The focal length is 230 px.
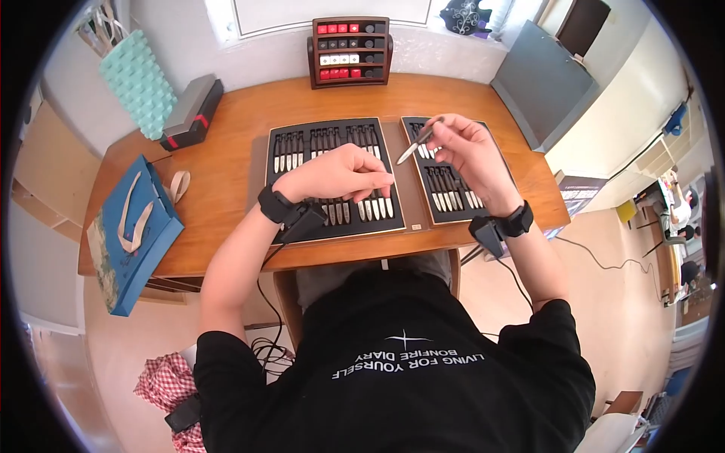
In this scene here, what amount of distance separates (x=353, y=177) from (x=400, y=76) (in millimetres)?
468

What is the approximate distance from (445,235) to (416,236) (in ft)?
0.168

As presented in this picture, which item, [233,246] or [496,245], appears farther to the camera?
[496,245]

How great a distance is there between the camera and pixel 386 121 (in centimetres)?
46.2

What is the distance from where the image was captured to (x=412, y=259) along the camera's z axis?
53.0 centimetres

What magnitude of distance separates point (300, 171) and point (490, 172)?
23.4 cm

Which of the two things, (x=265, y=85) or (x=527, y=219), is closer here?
(x=527, y=219)

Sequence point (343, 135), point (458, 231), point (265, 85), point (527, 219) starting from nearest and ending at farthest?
point (527, 219) → point (458, 231) → point (343, 135) → point (265, 85)

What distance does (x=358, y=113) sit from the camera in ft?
1.568

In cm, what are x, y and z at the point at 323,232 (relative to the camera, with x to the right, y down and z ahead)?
(-6.4, 1.1, 35.1)

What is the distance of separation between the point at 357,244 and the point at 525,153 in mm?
499

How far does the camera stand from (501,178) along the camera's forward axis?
0.252 m

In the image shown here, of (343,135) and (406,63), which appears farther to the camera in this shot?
(406,63)

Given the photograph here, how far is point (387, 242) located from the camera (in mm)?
374

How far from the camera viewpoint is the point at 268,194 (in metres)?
0.268

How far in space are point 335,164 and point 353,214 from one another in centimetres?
11.5

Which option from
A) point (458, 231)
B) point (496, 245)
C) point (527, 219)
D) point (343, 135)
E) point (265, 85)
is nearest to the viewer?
point (527, 219)

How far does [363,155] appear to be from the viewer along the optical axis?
284 mm

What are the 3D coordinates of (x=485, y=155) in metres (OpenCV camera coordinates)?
(0.148, -0.086, 0.250)

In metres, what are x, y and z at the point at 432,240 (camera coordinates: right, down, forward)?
(0.113, 0.025, 0.377)

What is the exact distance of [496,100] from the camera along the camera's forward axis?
1.797 ft

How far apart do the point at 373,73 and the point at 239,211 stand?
41.1cm

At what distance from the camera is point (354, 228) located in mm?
360
